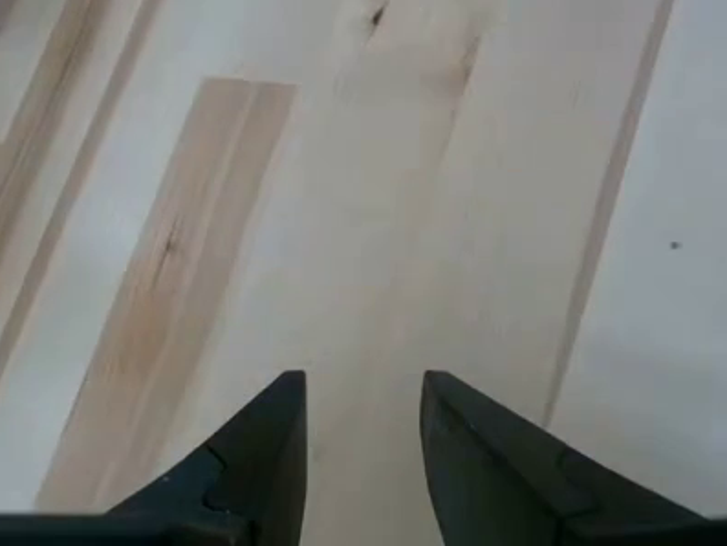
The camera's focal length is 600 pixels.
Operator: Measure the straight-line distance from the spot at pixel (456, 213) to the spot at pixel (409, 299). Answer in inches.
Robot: 1.0 inches
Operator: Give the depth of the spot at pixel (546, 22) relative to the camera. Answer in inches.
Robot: 6.4 inches
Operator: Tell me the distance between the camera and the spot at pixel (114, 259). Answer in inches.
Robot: 7.4 inches
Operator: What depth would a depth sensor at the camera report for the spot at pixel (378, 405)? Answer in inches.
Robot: 5.7 inches
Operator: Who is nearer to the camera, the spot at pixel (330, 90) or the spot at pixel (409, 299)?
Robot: the spot at pixel (409, 299)
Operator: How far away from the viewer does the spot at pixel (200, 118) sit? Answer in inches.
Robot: 7.6 inches
